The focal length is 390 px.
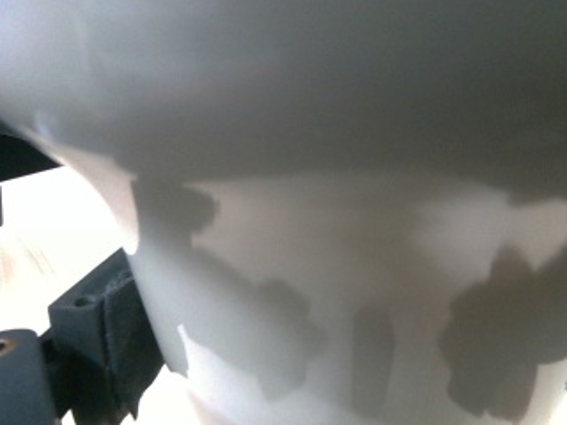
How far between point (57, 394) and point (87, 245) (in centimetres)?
23.9

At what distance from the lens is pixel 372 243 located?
50mm

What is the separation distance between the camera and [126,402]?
0.073 m

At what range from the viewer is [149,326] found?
79mm

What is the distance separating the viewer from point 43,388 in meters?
0.057

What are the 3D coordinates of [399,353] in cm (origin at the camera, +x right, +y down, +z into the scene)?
(1.8, 2.1, 5.7)

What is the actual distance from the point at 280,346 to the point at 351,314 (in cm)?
1.3

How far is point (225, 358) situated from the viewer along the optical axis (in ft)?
0.220

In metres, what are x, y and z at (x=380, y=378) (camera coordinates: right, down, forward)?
(0.015, 0.026, 0.060)

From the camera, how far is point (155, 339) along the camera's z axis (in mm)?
81

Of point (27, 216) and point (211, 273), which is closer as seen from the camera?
point (211, 273)

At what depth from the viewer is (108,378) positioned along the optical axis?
0.069 meters

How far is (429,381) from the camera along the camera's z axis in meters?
0.059

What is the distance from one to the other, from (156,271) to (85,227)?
0.269 metres

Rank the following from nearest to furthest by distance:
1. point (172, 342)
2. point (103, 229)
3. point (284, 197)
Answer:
point (284, 197), point (172, 342), point (103, 229)

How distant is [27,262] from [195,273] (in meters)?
0.256

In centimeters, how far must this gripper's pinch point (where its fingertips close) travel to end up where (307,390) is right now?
5.5

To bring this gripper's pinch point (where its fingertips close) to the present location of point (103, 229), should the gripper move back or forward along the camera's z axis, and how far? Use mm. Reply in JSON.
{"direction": "forward", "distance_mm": 188}

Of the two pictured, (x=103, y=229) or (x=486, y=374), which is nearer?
(x=486, y=374)

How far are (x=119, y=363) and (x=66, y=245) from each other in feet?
0.800

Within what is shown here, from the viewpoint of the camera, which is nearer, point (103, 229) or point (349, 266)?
point (349, 266)

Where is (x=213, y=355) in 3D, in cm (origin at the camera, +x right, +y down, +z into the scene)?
(-1.2, 2.5, 6.8)

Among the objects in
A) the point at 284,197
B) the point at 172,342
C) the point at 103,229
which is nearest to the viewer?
the point at 284,197

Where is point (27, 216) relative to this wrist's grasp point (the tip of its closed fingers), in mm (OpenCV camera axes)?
(-218, -3, 208)

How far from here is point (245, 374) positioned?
2.63 inches

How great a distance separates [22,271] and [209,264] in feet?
0.832
